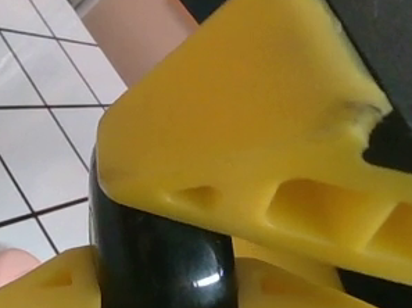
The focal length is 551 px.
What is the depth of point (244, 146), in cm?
6.3
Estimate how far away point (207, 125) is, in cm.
6.9
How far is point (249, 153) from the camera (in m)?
0.06
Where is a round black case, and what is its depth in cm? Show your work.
Position in the image: (165, 282)
Opposite edges: (99, 286), (233, 273)
Apparent size = √((233 - 99)² + (286 - 273)²) = 135 px
Real size ≈ 1.8 cm
Depth = focal length × real size / apparent size = 551 × 1.8 / 135 = 7.3 cm
